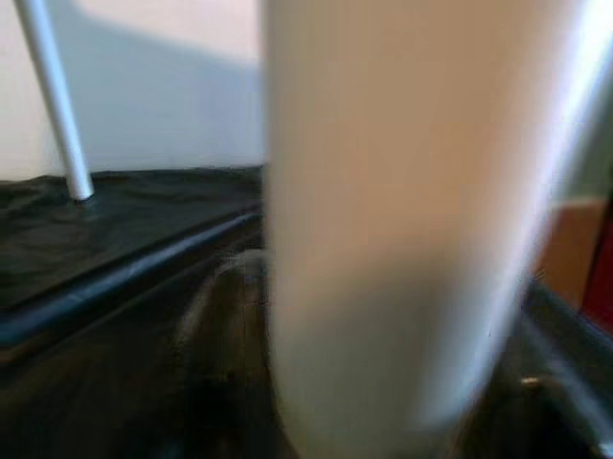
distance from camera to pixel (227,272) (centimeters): 7.1
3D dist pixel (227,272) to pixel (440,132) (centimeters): 4.3
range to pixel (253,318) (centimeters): 6.5
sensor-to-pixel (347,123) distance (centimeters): 5.6
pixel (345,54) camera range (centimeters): 5.4
